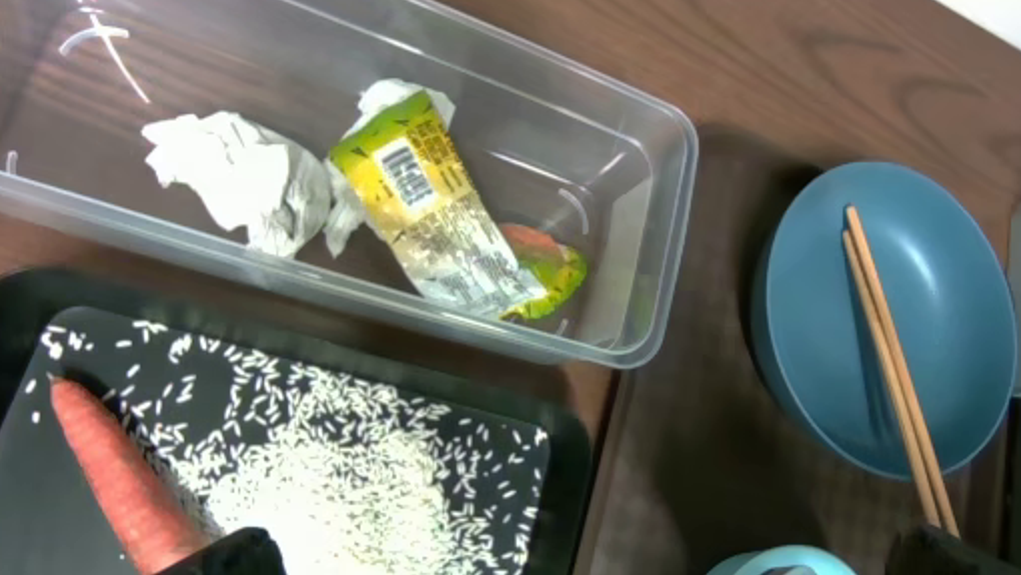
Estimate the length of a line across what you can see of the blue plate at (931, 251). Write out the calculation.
Actual size ≈ 19.1 cm
Opposite edges: (778, 231), (1004, 412)
Size in the image = √((1004 - 778)² + (412 - 231)²) = 290 px
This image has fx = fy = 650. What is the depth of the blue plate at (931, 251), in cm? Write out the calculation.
Distance = focal length × actual size / size in the image = 650 × 19.1 / 290 = 42.8 cm
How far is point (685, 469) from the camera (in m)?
0.393
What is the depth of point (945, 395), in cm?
44.6
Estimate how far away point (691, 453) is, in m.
0.396
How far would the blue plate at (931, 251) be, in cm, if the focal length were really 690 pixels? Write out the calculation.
Distance = focal length × actual size / size in the image = 690 × 19.1 / 290 = 45.4 cm
